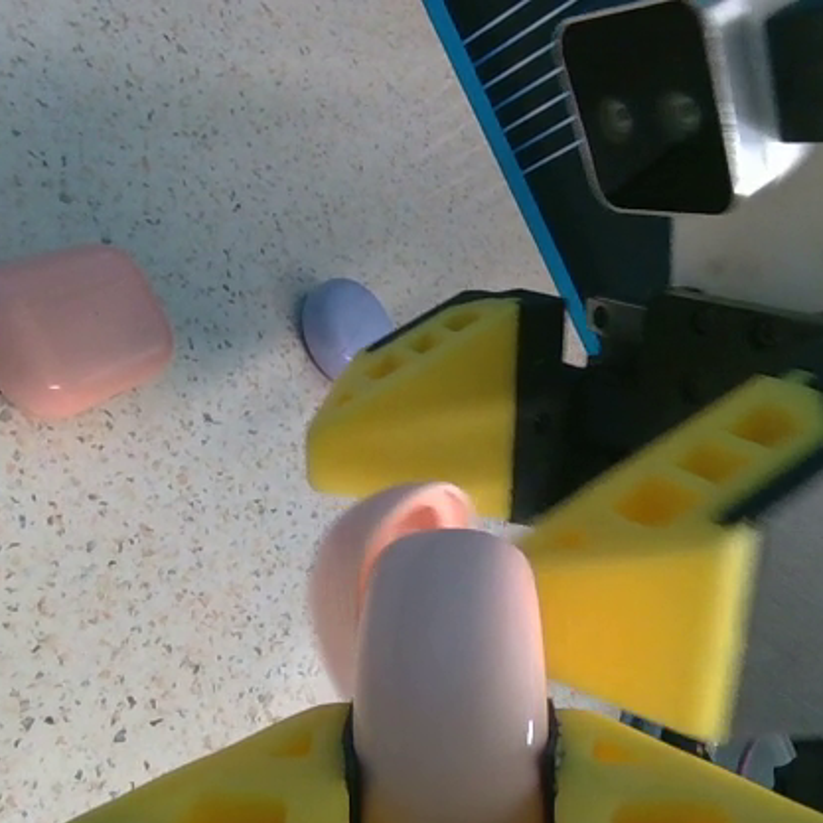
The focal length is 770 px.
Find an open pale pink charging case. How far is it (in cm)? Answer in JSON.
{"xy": [448, 673], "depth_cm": 7.3}
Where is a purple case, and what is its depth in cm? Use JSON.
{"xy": [342, 322], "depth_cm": 32.4}
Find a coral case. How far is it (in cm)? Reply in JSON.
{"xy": [62, 328], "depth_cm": 21.2}
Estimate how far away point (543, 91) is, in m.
0.61
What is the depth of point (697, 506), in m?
0.11
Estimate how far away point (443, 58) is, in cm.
54.7
